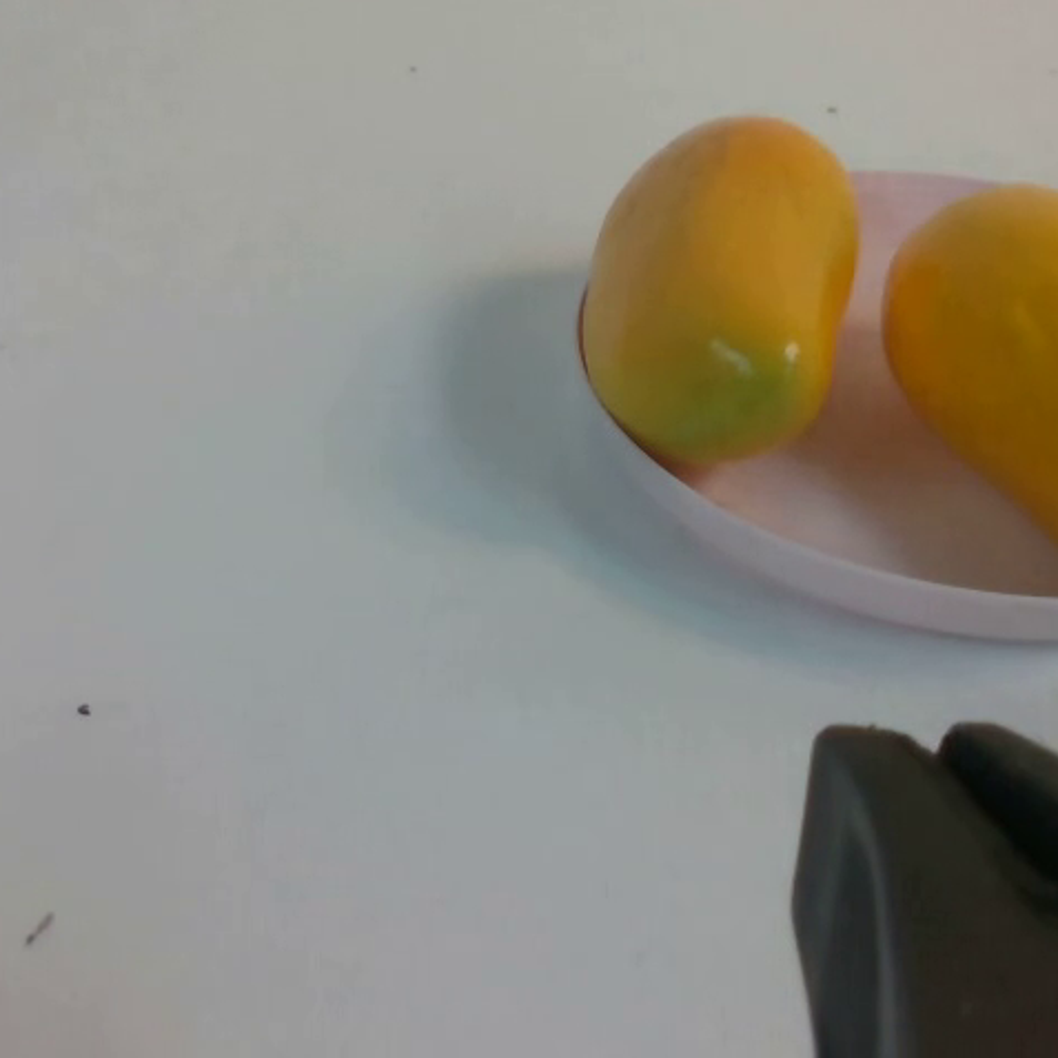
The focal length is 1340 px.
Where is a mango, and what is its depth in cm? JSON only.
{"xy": [728, 242], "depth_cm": 29.2}
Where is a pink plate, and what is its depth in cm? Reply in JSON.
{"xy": [861, 515], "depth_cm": 31.8}
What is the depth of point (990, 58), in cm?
50.7
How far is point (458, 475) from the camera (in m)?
0.337
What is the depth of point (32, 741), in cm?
27.8
